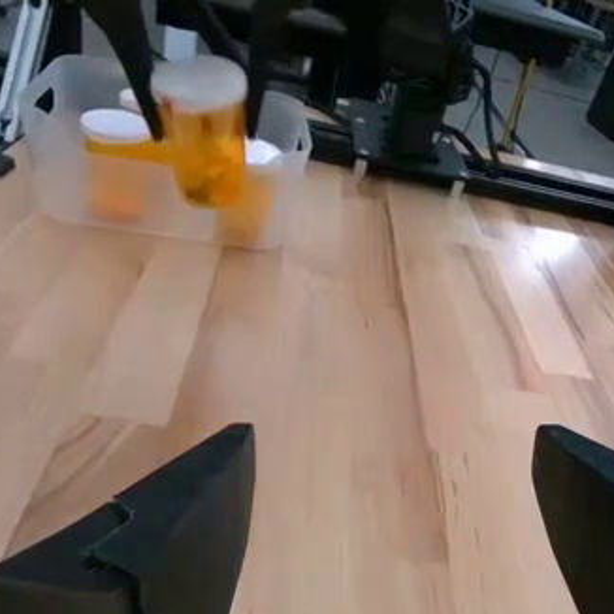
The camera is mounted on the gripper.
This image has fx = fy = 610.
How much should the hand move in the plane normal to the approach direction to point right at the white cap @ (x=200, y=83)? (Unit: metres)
0.082 metres to the left, then 0.070 metres up
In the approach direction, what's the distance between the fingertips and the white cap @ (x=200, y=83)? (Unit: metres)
0.229 metres
